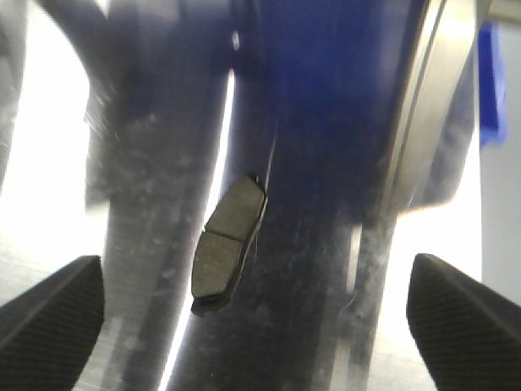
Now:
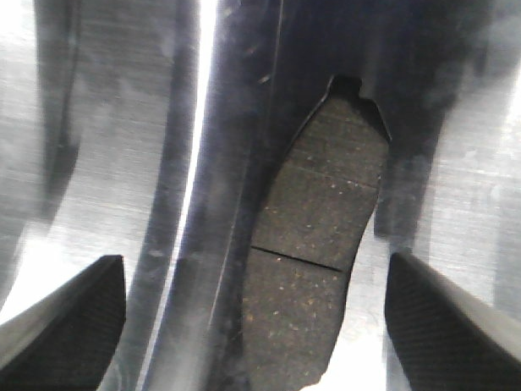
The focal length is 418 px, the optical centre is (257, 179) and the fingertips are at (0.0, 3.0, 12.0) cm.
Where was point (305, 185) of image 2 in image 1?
[230, 204]
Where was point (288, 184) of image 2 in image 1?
[223, 204]
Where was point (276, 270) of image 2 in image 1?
[212, 238]
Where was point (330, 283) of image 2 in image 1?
[235, 244]
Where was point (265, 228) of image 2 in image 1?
[211, 221]
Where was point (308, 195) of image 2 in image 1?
[230, 208]
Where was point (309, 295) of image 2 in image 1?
[225, 249]
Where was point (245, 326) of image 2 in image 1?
[195, 263]
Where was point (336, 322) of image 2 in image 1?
[236, 260]
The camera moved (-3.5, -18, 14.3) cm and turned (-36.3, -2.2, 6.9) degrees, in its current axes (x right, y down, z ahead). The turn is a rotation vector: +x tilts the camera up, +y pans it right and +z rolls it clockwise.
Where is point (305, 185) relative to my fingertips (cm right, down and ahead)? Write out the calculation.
In image 1: (230, 204)
Lens distortion: small
Corrected for the turn = (230, 204) rotated by (36.3, 2.2, -6.9) degrees = (228, -87)
Parallax in y = -87 - 185 = -272 px
Pixels from centre = -87 - 179 = -266 px
Depth = (focal length * move down - pixels from centre * move ahead) / parallax = (418 * (-18) - (-266) * 14.3) / (-272) = (-7524 - (-3803.8)) / (-272) = -3720.2 / (-272) = 13.7 cm
Right of the camera = (x - centre x) * depth / focal length = (305 - 257) * 13.7 / 418 = 1.6 cm
Down from the camera = (y - centre y) * depth / focal length = (185 - 179) * 13.7 / 418 = 0.2 cm
From the fingertips = (right, down, depth) - fingertips = (1.6, 0.2, 13.7) - (0.0, 3.0, 12.0) = (1.6, -2.8, 1.7) cm
Would the fingertips close on that exact spot? no
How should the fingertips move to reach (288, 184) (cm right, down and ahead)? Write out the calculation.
In image 1: (223, 204)
Lens distortion: small
Corrected for the turn = (223, 204) rotated by (36.3, 2.2, -6.9) degrees = (220, -86)
Parallax in y = -86 - 184 = -270 px
Pixels from centre = -86 - 179 = -265 px
Depth = (focal length * move down - pixels from centre * move ahead) / parallax = (418 * (-18) - (-265) * 14.3) / (-270) = (-7524 - (-3789.5)) / (-270) = -3734.5 / (-270) = 13.8 cm
Right of the camera = (x - centre x) * depth / focal length = (288 - 257) * 13.8 / 418 = 1.0 cm
Down from the camera = (y - centre y) * depth / focal length = (184 - 179) * 13.8 / 418 = 0.2 cm
From the fingertips = (right, down, depth) - fingertips = (1.0, 0.2, 13.8) - (0.0, 3.0, 12.0) = (1.0, -2.8, 1.8) cm
Would the fingertips close on that exact spot? no
